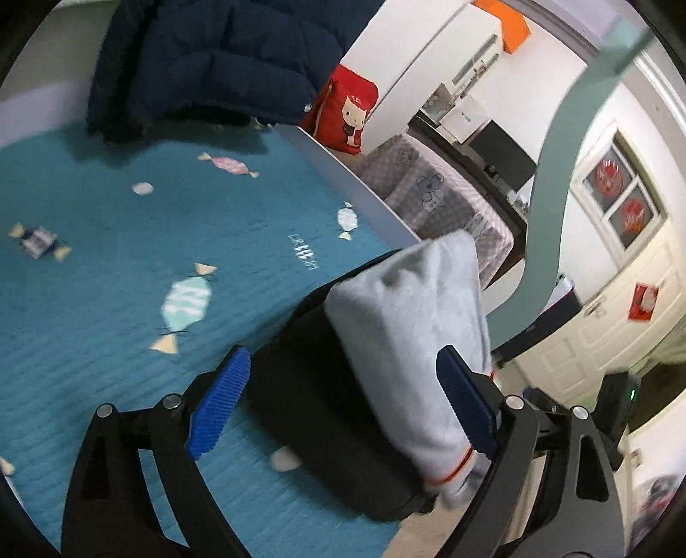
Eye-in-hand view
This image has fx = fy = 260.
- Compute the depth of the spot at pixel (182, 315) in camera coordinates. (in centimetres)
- 33.0 centimetres or so.
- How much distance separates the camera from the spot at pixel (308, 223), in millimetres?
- I'd say 633 millimetres.
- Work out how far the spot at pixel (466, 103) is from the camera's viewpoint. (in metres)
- Somewhere near 1.597 metres.
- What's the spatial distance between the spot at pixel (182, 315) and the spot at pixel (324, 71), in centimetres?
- They're about 62.4 centimetres apart.
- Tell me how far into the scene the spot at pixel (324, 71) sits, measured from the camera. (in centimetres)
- It's roughly 51.3 centimetres from the lens.
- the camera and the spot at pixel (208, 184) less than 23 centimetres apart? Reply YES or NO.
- NO
